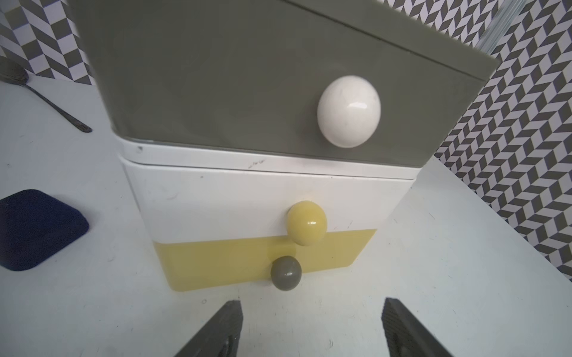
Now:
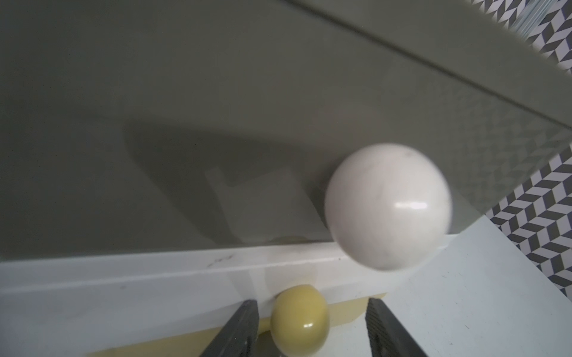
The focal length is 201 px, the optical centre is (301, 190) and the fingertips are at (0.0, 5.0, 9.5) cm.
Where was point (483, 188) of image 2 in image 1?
[430, 126]
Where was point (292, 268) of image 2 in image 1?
[300, 181]
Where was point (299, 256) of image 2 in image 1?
[304, 169]
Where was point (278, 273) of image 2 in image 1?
[291, 184]
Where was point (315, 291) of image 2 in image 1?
[316, 205]
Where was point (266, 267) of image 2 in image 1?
[283, 175]
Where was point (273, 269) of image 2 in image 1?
[287, 178]
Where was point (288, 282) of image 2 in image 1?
[297, 195]
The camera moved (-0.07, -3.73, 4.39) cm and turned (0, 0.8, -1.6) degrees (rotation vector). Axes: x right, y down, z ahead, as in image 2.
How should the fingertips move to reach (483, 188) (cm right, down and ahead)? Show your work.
Match in image 1: (430, 126)
Lens distortion: small
With the camera's turn undone = (430, 126) rotated by (0, -0.8, 1.6) degrees = (428, 130)
Parallax in y = 130 - 188 = -58 px
Pixels from centre = 130 - 190 = -60 px
Depth = (focal length * move down - pixels from centre * move ahead) / parallax = (201 * (-3.73) - (-60) * 4.39) / (-58) = (-749.73 - (-263.4)) / (-58) = -486.33 / (-58) = 8.4 cm
Right of the camera = (x - centre x) * depth / focal length = (483 - 301) * 8.4 / 201 = 7.6 cm
Down from the camera = (y - centre y) * depth / focal length = (188 - 190) * 8.4 / 201 = -0.1 cm
Offset = (right, down, depth) - fingertips = (7.6, -0.1, 8.4) - (0.0, 5.0, 9.5) = (7.6, -5.1, -1.1) cm
Would the fingertips close on that exact spot? no
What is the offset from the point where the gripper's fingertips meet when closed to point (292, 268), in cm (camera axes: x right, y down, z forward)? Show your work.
Match in image 1: (300, 181)
Lens distortion: small
With the camera's turn undone = (300, 181) rotated by (0, -0.8, 1.6) degrees = (297, 181)
Parallax in y = 181 - 268 = -87 px
Pixels from centre = 181 - 190 = -9 px
Depth = (focal length * move down - pixels from centre * move ahead) / parallax = (201 * (-3.73) - (-9) * 4.39) / (-87) = (-749.73 - (-39.51)) / (-87) = -710.22 / (-87) = 8.2 cm
Right of the camera ≈ -0.4 cm
Down from the camera ≈ 3.0 cm
Offset = (right, down, depth) - fingertips = (-0.4, 3.0, 8.2) - (0.0, 5.0, 9.5) = (-0.4, -2.0, -1.3) cm
Would the fingertips close on that exact spot? no
